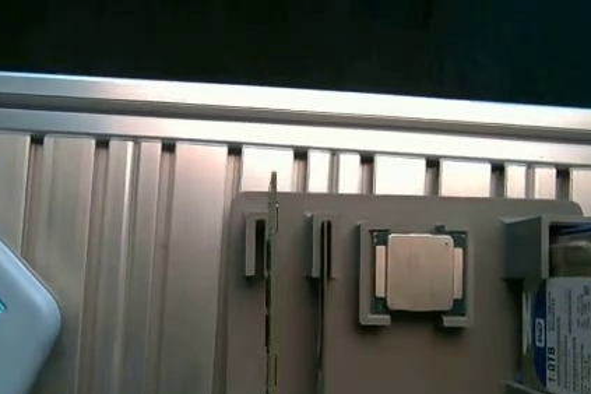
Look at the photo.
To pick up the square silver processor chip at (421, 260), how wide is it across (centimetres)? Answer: 3.8 centimetres wide.
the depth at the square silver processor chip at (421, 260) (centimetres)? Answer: 30.6 centimetres.
